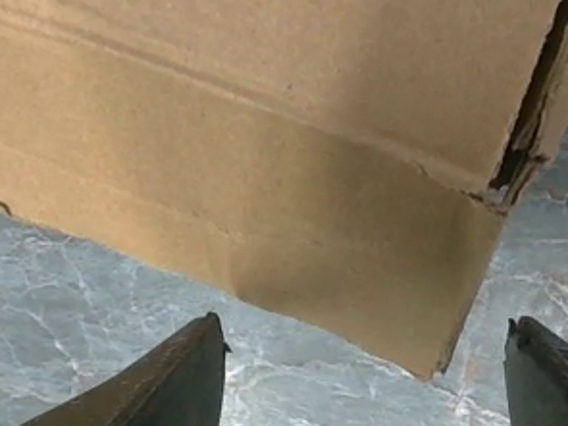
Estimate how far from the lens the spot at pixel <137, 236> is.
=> 15.0cm
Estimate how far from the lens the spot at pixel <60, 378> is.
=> 24.7cm
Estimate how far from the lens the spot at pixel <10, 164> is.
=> 15.2cm
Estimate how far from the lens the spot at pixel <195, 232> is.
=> 14.3cm
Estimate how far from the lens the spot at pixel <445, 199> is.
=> 11.6cm
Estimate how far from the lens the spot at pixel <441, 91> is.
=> 10.7cm
